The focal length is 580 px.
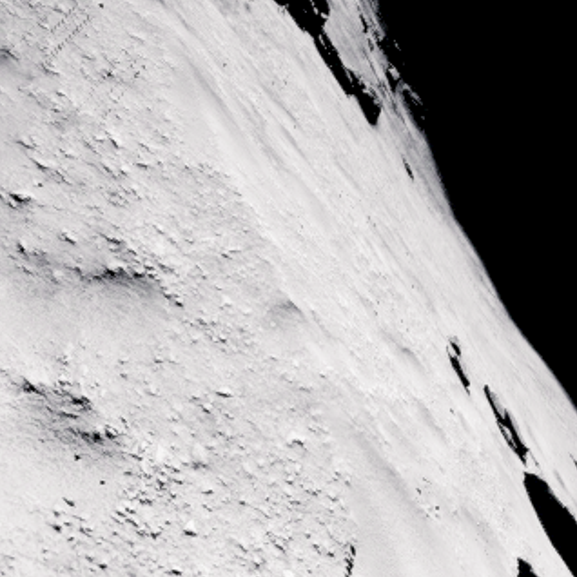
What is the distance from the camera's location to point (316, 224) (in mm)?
7315

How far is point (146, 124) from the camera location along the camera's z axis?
5.01 metres

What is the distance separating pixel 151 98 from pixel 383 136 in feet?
43.5

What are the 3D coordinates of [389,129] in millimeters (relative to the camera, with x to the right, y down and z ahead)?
(3285, -5216, 18234)

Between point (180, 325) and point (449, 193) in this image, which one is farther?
point (449, 193)

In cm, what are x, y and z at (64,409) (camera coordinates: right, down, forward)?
(-119, 60, 329)

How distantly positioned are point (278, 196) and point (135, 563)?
13.5 ft

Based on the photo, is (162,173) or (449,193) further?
(449,193)

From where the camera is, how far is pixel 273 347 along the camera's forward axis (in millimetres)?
4578

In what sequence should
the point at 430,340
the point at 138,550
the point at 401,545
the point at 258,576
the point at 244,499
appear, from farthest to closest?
the point at 430,340 → the point at 401,545 → the point at 244,499 → the point at 258,576 → the point at 138,550

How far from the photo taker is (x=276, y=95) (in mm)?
9189

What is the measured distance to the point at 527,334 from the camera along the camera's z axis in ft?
75.5

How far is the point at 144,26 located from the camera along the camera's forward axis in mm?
5841

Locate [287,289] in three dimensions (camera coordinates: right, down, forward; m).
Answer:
(-0.01, -0.03, 5.07)

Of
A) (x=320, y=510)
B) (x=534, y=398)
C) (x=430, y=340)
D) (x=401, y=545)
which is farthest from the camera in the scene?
(x=534, y=398)

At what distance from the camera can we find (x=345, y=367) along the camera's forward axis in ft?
17.6

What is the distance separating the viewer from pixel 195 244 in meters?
4.62

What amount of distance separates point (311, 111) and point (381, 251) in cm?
295

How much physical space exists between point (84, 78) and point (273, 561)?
3892mm

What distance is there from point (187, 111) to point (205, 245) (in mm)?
1642

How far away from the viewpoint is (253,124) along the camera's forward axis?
712 centimetres

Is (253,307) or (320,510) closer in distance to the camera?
(320,510)

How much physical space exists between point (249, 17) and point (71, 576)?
30.8ft
